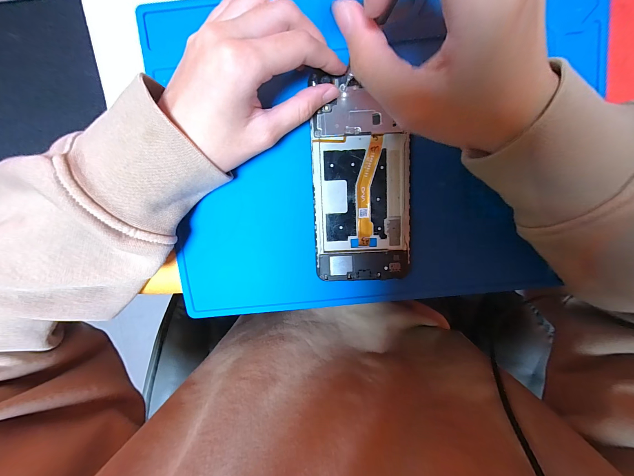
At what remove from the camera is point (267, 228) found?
0.209 m

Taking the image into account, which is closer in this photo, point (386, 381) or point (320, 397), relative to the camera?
point (320, 397)

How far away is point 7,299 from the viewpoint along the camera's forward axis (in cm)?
16.1

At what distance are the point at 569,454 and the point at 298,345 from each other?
0.225m

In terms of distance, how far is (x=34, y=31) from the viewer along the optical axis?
19.3cm

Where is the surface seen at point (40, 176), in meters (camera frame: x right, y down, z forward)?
(-0.146, -0.032, 0.140)

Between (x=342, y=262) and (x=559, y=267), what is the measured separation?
0.479 ft

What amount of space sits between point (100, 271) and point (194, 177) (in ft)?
0.284

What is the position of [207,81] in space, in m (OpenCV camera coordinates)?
(-0.056, -0.080, 0.136)

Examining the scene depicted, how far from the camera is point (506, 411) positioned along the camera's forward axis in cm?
24.0

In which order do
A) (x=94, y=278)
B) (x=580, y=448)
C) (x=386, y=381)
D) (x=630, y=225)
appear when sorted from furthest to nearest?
(x=386, y=381), (x=580, y=448), (x=94, y=278), (x=630, y=225)

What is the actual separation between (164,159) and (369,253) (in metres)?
0.147

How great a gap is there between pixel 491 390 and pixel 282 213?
0.882 feet

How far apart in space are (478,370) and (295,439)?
0.211 m

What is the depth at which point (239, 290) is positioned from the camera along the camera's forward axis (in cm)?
21.2

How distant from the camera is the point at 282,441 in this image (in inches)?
8.19

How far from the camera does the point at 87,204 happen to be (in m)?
0.146

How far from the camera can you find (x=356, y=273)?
201 mm

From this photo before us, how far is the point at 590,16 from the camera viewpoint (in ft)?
0.594

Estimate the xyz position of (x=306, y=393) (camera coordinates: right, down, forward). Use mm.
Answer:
(-10, 149, 255)

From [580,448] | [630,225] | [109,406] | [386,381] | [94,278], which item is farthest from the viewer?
[386,381]

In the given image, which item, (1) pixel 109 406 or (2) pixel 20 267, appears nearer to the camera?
(2) pixel 20 267
